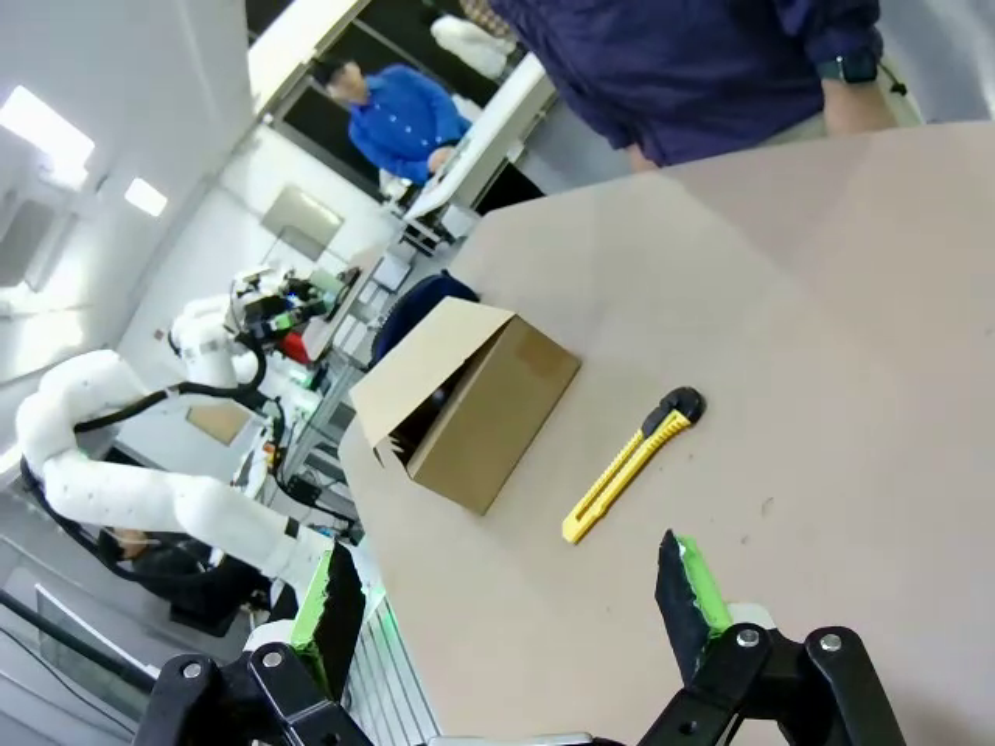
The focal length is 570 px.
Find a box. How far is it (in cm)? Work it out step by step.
Pixel: (502, 372)
Opposite edges: (406, 467), (515, 314)
Size in the image = sqrt((515 - 406)^2 + (467 - 314)^2) = 188 px
Physical size ≈ 17.4 cm
Distance = focal length * physical size / size in the image = 570 * 17.4 / 188 = 52.8 cm
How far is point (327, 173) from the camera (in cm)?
564.7
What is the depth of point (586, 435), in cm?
47.8
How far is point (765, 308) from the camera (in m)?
0.377
